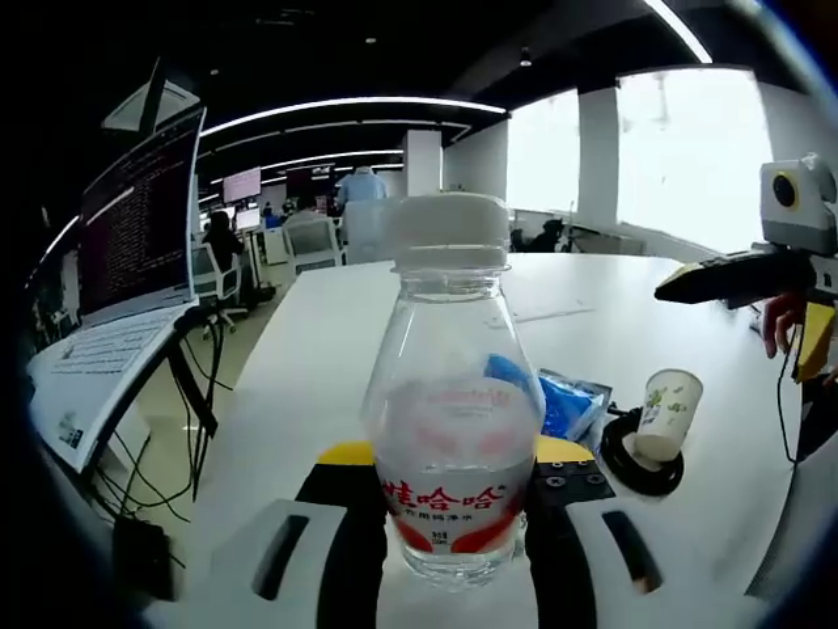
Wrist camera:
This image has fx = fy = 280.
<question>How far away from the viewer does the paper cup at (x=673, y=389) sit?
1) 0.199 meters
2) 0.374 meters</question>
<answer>1</answer>
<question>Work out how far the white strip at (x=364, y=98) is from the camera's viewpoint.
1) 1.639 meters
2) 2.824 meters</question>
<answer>2</answer>
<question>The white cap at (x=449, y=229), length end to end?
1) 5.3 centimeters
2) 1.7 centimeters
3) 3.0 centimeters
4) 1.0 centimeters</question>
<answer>3</answer>
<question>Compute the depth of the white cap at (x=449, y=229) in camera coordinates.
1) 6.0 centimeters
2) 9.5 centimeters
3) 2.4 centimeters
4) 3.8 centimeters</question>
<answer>1</answer>
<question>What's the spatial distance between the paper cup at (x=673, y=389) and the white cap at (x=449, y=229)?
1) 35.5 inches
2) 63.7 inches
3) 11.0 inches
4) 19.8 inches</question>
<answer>3</answer>
